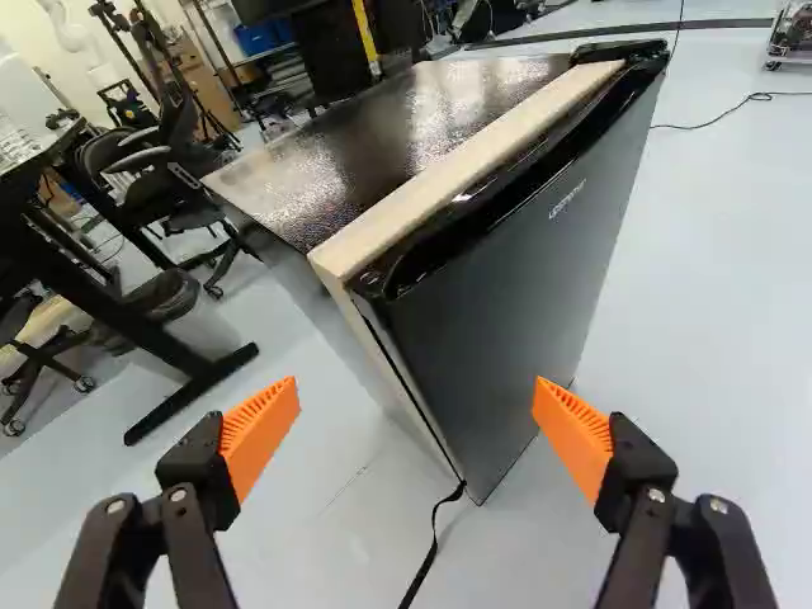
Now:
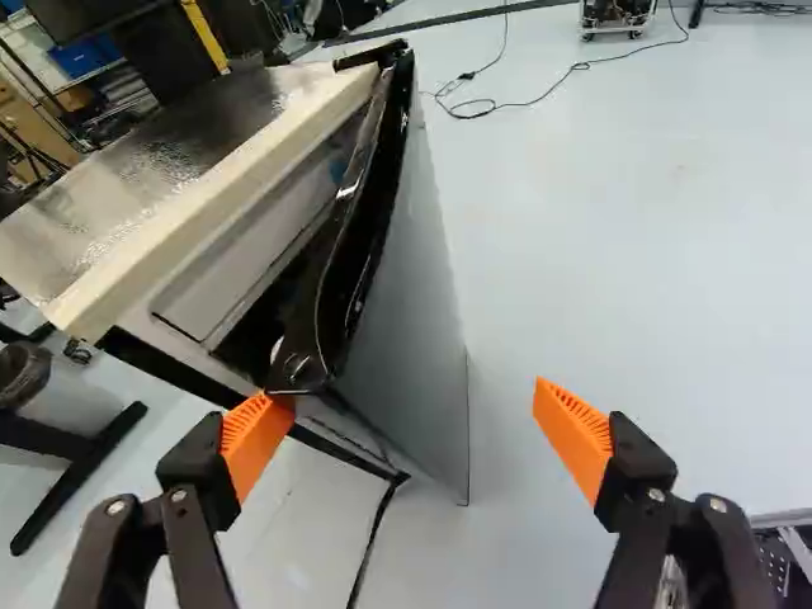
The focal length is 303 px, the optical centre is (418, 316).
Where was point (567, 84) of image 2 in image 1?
[740, 113]
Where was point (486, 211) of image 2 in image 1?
[621, 236]
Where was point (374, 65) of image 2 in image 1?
[620, 63]
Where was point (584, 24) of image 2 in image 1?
[771, 52]
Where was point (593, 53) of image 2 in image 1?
[777, 84]
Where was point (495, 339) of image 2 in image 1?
[610, 379]
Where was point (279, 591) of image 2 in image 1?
[338, 559]
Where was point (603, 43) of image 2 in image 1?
[791, 75]
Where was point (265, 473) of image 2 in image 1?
[346, 442]
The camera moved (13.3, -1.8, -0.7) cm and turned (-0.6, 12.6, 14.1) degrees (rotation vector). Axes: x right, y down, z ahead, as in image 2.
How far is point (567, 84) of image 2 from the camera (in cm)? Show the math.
Same point in image 1: (740, 113)
Lens distortion: too large to triangulate
Depth ≈ 198.5 cm
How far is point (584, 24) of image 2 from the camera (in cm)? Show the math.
Same point in image 1: (771, 52)
Lens distortion: too large to triangulate
Depth ≈ 229.0 cm
